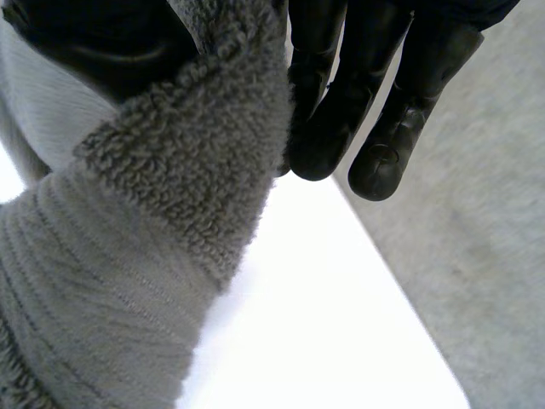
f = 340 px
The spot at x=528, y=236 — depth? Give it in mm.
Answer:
Looks like 514mm.
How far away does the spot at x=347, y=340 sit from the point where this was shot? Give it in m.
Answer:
Somewhere near 0.478m.
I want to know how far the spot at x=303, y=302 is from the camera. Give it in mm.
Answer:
It's about 473mm away.
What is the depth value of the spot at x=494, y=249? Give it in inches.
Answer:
21.4in, roughly.
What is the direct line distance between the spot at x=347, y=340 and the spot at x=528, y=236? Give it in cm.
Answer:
Roughly 32.5cm in a straight line.
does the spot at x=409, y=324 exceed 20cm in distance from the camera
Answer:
yes
